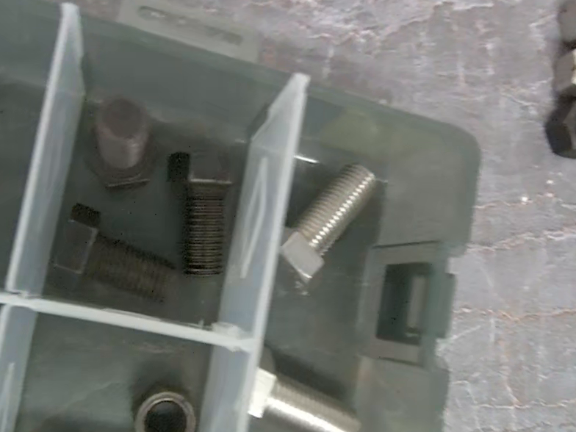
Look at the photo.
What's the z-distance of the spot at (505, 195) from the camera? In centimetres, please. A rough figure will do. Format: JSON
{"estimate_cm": 23}
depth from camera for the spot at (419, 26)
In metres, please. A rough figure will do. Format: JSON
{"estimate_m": 0.23}
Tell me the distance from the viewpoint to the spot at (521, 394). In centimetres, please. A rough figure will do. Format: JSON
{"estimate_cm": 22}
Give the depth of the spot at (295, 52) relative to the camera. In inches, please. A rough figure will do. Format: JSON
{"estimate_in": 8}
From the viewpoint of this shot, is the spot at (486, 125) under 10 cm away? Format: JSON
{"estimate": false}
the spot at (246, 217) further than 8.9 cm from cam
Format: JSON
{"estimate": true}
